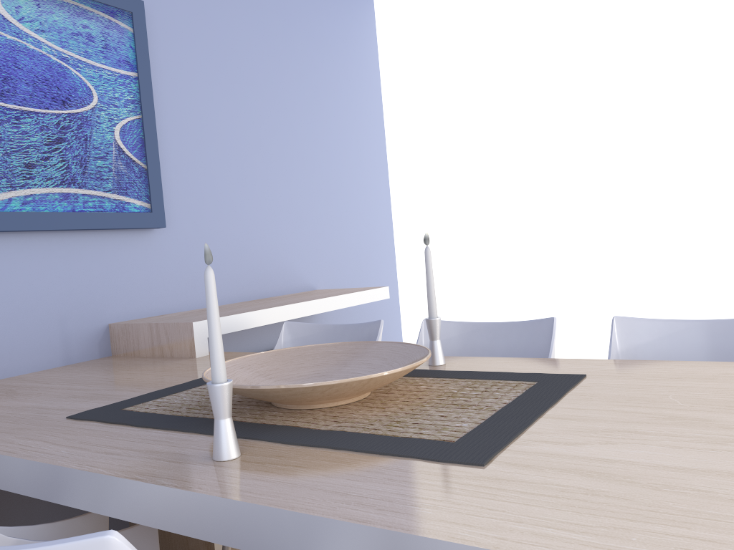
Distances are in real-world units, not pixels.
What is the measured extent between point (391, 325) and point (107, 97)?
7.58 ft

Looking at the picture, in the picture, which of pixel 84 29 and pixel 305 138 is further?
pixel 305 138

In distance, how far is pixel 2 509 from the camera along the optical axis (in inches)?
80.4

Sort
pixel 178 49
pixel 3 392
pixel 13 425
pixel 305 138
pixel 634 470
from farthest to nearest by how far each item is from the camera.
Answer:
pixel 305 138, pixel 178 49, pixel 3 392, pixel 13 425, pixel 634 470

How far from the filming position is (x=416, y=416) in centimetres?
117

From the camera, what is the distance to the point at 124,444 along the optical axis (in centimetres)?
116

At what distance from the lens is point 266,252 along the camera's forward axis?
3.16m

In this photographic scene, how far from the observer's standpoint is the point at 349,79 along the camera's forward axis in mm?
3866

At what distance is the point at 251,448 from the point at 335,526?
347mm

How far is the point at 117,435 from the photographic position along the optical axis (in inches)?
48.1

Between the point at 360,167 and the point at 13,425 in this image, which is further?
the point at 360,167

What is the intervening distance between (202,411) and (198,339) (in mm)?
843

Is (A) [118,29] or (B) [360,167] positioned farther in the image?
(B) [360,167]

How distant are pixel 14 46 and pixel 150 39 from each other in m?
0.65

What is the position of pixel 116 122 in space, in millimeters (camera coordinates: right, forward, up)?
(-942, 2391, 573)

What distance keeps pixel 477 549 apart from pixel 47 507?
2.00 meters

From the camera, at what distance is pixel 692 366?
1387mm

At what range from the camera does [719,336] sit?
1.66m

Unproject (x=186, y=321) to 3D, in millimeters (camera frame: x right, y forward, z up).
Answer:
(-628, 2214, -161)

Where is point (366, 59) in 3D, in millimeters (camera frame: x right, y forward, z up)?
(-2, 4043, 1374)

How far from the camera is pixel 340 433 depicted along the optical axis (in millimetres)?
1092

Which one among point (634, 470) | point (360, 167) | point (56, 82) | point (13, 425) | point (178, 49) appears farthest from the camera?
point (360, 167)

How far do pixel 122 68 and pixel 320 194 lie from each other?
1.35 meters
